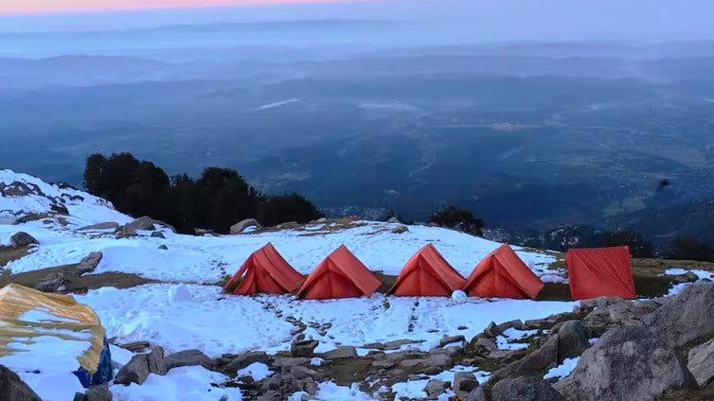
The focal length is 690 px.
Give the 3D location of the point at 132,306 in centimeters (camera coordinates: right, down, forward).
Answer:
(-689, 331, 2247)

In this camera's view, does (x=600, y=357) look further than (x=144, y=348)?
No

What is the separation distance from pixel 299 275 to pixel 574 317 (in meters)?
10.4

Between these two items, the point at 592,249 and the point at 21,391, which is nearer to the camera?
the point at 21,391

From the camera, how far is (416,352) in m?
17.3

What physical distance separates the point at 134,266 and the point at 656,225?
65.0 metres

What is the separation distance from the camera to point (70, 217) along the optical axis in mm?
42422

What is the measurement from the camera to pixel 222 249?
30431 millimetres

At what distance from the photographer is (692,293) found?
11948 mm

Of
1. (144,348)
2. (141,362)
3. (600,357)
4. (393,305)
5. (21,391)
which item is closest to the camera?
(600,357)

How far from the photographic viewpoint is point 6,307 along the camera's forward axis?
15842 mm

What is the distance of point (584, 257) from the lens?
22.4 m

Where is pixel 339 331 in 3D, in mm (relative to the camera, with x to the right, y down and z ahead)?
(-463, 3750, 19957)

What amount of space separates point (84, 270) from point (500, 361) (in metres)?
17.1

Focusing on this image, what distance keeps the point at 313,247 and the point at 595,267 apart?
12140 mm

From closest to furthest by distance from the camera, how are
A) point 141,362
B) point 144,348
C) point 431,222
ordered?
point 141,362 < point 144,348 < point 431,222

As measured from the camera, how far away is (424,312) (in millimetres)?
20943

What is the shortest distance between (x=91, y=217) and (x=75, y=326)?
101ft

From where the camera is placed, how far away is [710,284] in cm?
1194

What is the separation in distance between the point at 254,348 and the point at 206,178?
42611 mm

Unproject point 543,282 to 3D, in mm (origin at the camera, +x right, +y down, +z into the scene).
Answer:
(6385, 2817, 23181)

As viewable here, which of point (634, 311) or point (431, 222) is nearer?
point (634, 311)

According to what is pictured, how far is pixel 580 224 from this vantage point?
76.5m
